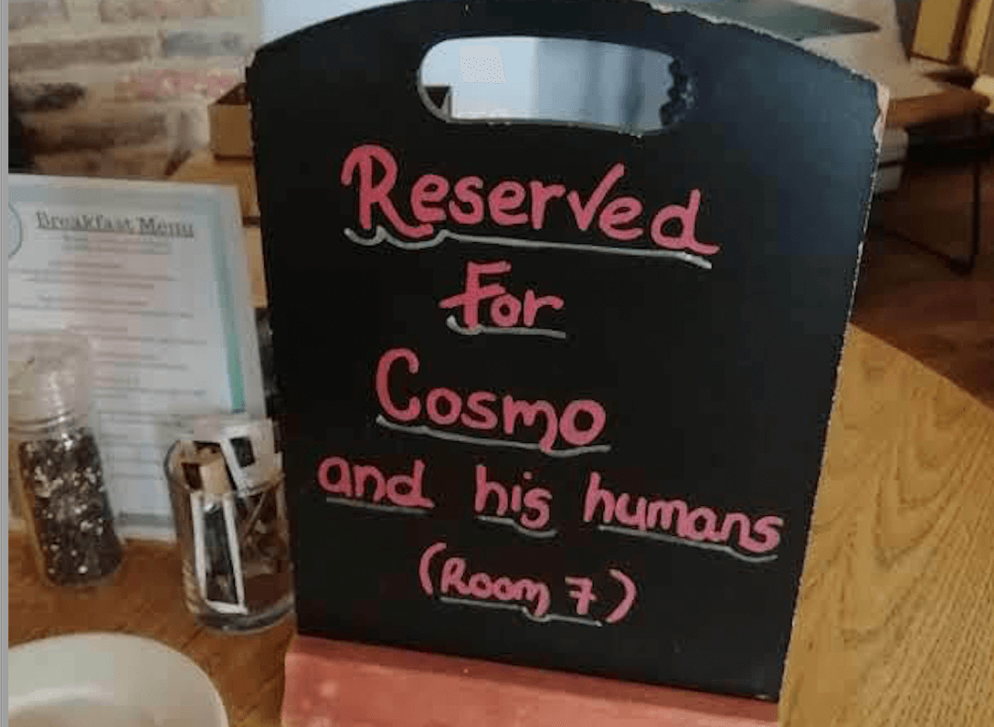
Range to the breakfast menu card at (138, 311)? Measure in cm. Reply in plain English.
Answer: Depth: 91.4 cm.
What depth does the camera see the shaker lid at (47, 374) at? Measure in cm. Reply in plain English.
Answer: The shaker lid at (47, 374) sits about 88.6 cm away.
Which lies at a shorter distance from the camera: the spot at (843, 547) or the spot at (419, 282)? Reply in plain English.
Answer: The spot at (419, 282) is closer to the camera.
Using depth, how far is the shaker lid at (47, 374) from the glass spice jar at (58, 458)? Measure in cm. Reply in plain English.
Answer: About 5.4 cm apart.
From the camera's point of view, is the sugar packet holder at (214, 499) more than 40 cm away?
Answer: yes
Camera distance of the glass spice jar at (58, 458)? Measure in cm. Reply in plain English.
Answer: The depth is 91.7 cm.
